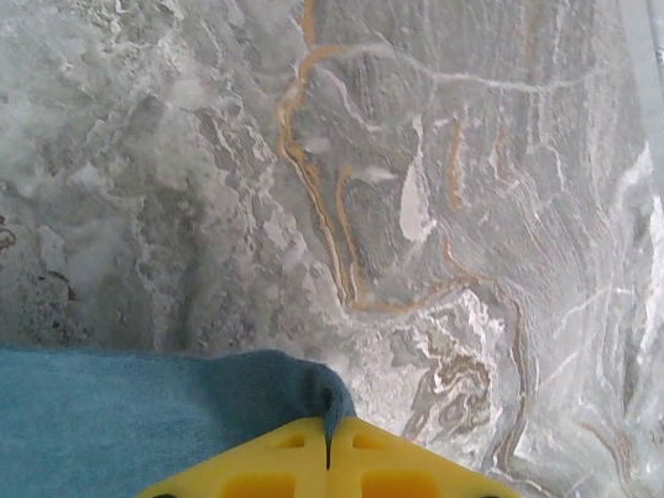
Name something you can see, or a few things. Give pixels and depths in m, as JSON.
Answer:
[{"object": "grey veined stone", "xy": [413, 153], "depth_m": 0.158}, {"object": "teal cloth", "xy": [42, 425], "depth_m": 0.128}]

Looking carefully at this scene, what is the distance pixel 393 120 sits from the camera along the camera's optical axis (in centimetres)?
15.0

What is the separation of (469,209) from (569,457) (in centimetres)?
18.8

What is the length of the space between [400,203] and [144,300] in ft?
0.280

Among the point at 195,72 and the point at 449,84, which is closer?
the point at 195,72

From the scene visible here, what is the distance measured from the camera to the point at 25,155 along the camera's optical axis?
0.111 metres

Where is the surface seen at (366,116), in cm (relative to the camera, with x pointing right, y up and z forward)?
(1.0, 3.9, 14.6)

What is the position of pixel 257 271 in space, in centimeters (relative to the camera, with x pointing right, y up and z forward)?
(-2.3, -0.7, 14.8)

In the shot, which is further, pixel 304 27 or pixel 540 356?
pixel 540 356

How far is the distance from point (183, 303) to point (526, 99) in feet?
0.435

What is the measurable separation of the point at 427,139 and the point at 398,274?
47 millimetres

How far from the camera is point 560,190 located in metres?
0.193

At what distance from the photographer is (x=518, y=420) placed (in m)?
0.238

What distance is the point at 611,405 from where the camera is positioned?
0.274 metres

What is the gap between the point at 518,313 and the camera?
20.9 cm

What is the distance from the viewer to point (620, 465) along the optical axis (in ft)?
1.007

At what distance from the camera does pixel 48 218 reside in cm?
11.8

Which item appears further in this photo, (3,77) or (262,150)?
(262,150)
